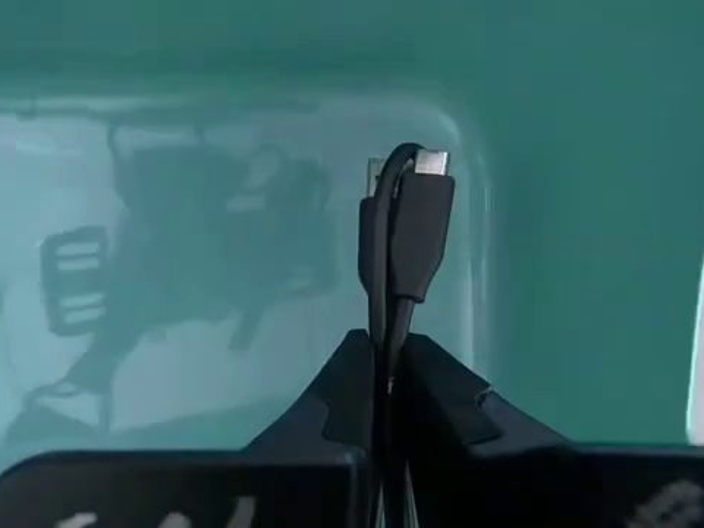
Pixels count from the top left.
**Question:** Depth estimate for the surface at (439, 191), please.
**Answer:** Roughly 8.6 cm from the viewpoint.

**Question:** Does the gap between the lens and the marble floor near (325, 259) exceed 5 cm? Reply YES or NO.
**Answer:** I don't see any marble floor in this image.

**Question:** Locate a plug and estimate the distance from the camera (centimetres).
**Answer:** (385, 314), 8.5 cm

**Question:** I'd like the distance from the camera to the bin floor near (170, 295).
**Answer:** Maybe 14.9 cm.

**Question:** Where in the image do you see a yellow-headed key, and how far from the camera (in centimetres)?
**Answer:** I can't find the yellow-headed key in this picture.

